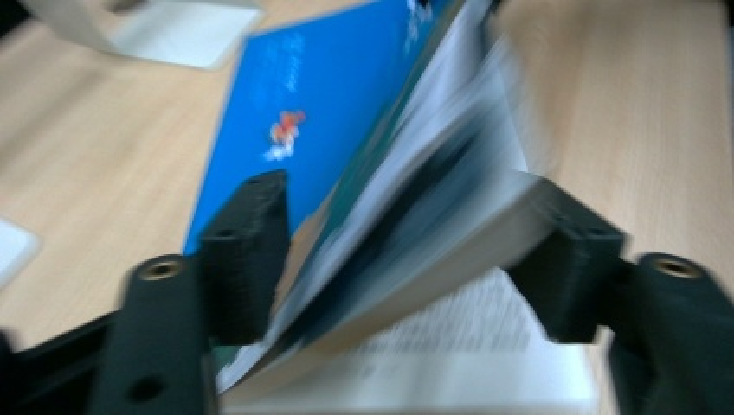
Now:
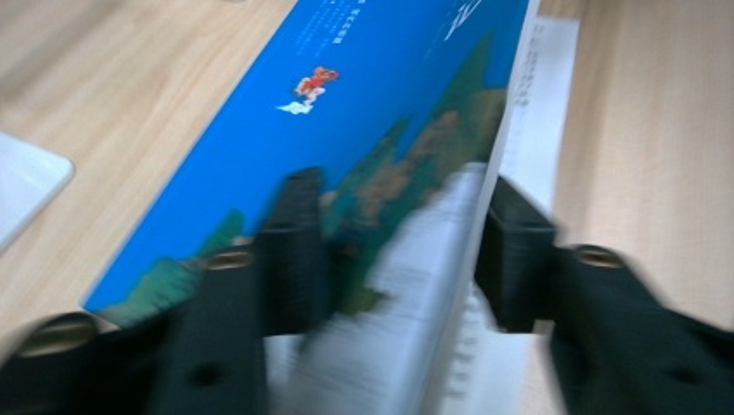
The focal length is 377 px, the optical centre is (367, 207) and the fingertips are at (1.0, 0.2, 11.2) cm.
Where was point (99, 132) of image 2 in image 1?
[65, 205]
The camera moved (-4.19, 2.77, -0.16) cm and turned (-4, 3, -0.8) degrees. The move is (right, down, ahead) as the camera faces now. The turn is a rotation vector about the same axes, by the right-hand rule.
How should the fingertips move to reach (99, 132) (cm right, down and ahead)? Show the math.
Same point in image 1: (65, 205)
Lens distortion: small
Corrected for the turn = (65, 205) rotated by (4, -3, 0.8) degrees = (30, 173)
Parallax in x = 30 - 99 = -69 px
Pixels from centre = 30 - 367 = -337 px
Depth = (focal length * move right - pixels from centre * move ahead) / parallax = (377 * (-4.19) - (-337) * (-0.16)) / (-69) = (-1579.63 - 53.92) / (-69) = -1633.55 / (-69) = 23.7 cm
Right of the camera: about -17.0 cm
Down from the camera: about -4.8 cm
Offset = (right, down, depth) - fingertips = (-17.0, -4.8, 23.7) - (1.0, 0.2, 11.2) = (-18.0, -5.0, 12.5) cm
Would closing now pinch that exact spot? no
